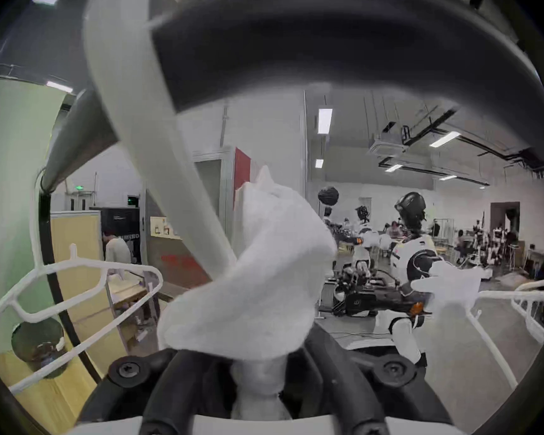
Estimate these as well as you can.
Q: distance from camera to the surface at column 264, row 149?
A: roughly 38.6 inches
Q: Give me the range from the camera to the surface at column 369, row 160.
A: roughly 181.4 inches
Q: How far is the surface at column 106, row 215 from me, looking through this camera?
A: roughly 72.2 inches
Q: Now find how far the surface at column 106, row 215 is from the surface at column 369, row 160.
A: roughly 243.0 inches
Q: I'm trying to tell which is farther from the camera, the surface at column 208, row 130 or the surface at column 106, row 222.
A: the surface at column 106, row 222
